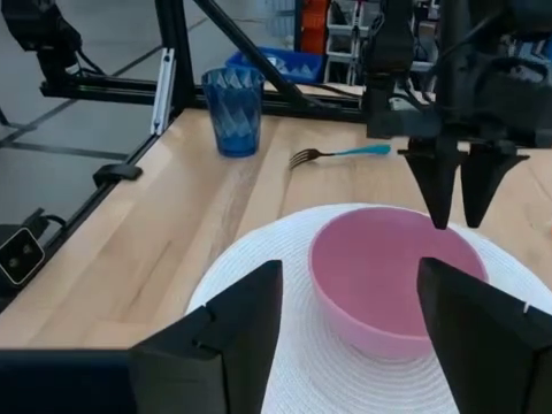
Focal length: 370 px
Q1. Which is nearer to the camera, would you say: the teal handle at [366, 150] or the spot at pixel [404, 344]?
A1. The spot at pixel [404, 344]

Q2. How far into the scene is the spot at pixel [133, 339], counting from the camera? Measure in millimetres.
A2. 340 millimetres

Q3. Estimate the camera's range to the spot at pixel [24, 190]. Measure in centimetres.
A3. 196.5 centimetres

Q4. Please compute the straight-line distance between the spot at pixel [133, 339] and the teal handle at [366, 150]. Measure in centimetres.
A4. 42.3 centimetres

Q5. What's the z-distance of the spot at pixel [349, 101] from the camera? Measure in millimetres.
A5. 713 millimetres

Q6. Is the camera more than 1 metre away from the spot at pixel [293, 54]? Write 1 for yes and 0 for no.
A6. 1

